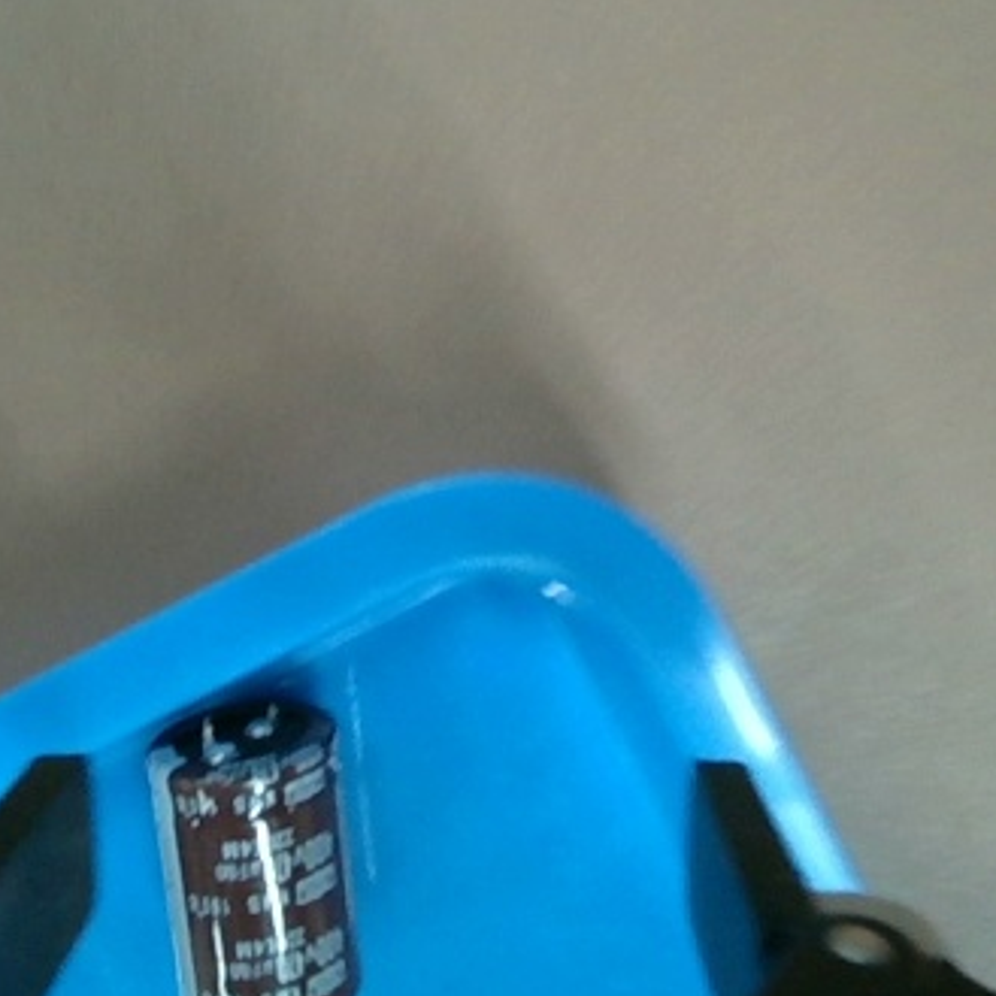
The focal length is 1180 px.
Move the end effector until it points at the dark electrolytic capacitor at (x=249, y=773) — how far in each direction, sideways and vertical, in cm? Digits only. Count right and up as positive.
(-2.2, 0.5)

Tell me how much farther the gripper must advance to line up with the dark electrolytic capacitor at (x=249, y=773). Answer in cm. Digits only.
1.1

